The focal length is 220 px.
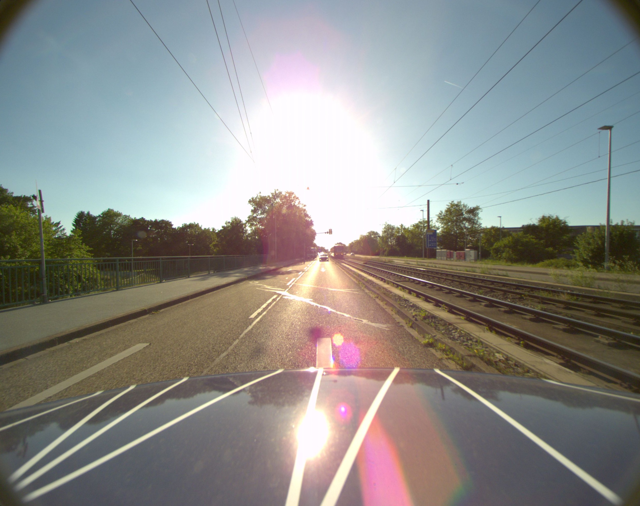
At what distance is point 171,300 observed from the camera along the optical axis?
7960mm

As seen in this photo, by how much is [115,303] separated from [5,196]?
7961 cm

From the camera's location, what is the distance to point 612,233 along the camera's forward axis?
1363 cm

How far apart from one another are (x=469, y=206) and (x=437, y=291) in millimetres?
55927

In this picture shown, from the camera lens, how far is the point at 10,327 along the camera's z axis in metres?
5.09

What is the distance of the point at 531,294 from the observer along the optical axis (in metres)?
8.47

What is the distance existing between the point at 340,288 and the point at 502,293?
611 cm

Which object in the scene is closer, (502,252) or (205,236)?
(502,252)

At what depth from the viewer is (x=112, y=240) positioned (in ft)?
200

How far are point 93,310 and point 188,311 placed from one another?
2.46 meters

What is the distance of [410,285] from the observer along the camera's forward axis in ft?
37.0

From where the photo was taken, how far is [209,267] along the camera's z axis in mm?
16472

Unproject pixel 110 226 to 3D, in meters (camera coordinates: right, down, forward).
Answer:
(-67.85, -9.35, 72.18)

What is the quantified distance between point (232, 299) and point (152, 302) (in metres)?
2.53

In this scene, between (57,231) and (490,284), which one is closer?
(490,284)

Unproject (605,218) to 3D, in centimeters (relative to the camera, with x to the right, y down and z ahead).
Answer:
(1685, -221, 1331)

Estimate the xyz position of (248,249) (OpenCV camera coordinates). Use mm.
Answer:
(-9141, -799, 28316)

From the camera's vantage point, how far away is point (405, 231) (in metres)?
66.8

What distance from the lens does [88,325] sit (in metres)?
5.19

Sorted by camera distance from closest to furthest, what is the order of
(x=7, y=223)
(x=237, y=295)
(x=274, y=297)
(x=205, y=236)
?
(x=274, y=297) < (x=237, y=295) < (x=7, y=223) < (x=205, y=236)

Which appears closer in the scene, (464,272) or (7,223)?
(464,272)

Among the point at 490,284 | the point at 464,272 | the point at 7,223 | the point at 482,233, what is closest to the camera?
the point at 490,284

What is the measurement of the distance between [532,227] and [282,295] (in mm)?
46635
